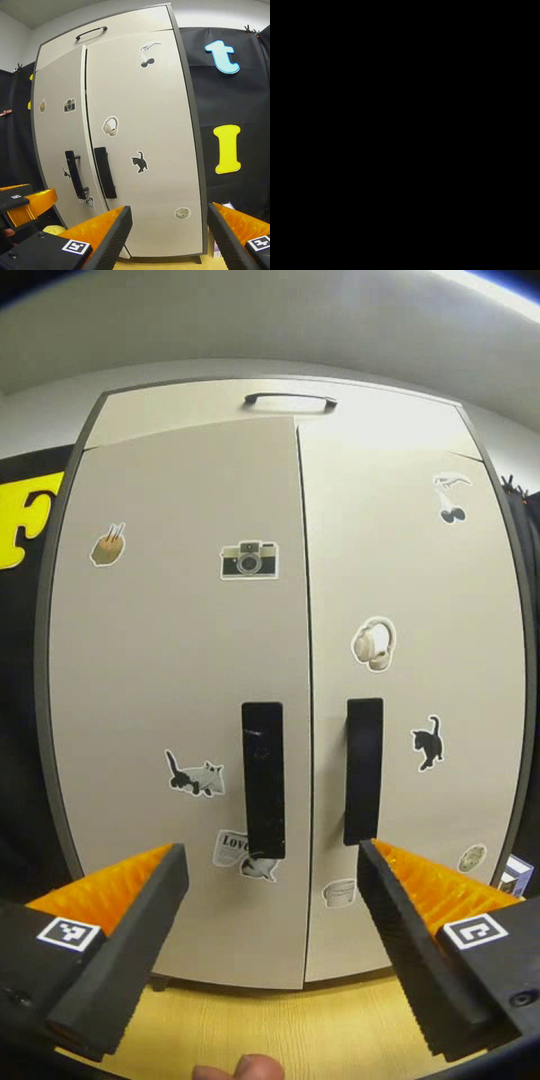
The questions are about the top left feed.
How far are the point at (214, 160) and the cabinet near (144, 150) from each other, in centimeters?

58.5

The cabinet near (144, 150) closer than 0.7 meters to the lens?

yes

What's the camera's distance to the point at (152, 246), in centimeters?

38.4

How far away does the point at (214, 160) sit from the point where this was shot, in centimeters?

77.5

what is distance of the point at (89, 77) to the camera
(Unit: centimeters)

38.6

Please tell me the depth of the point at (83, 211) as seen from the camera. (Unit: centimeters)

41.3

